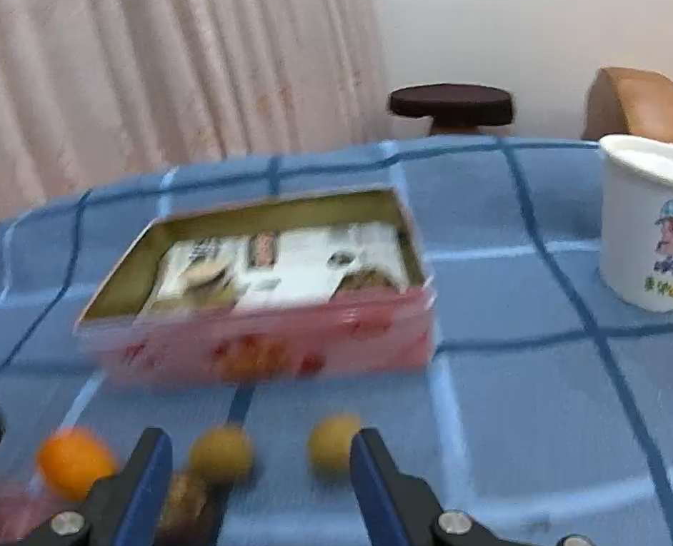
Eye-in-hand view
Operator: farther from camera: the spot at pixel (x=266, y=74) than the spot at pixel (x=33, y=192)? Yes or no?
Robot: Yes
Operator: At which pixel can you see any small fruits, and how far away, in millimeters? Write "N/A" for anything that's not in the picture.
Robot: (x=223, y=452), 168mm
